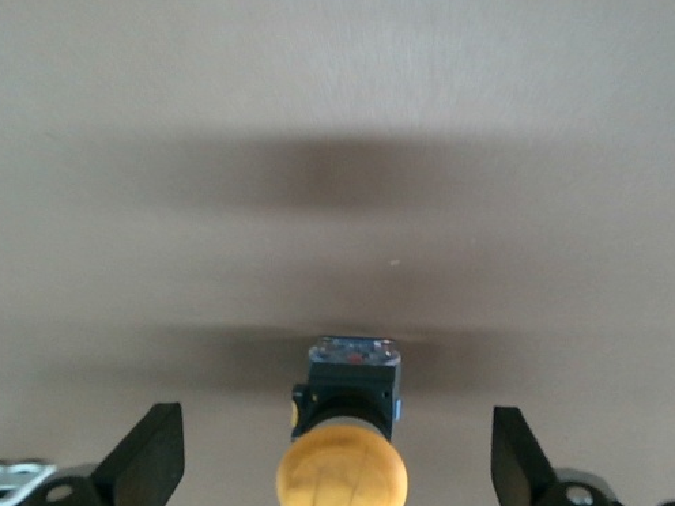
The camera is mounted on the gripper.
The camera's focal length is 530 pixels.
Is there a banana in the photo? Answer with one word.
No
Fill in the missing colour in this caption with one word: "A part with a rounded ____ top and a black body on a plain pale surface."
Yellow
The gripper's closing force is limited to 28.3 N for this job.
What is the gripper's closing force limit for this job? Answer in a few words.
28.3 N
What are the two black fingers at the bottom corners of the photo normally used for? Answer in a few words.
gripping objects
wrist view, how much up or down to line the jaws with the yellow button near (340, 479)?
Should be 0.8 centimetres down.
Where along the depth axis is the yellow button near (340, 479), counting from the camera?
Approximately 14.7 centimetres.
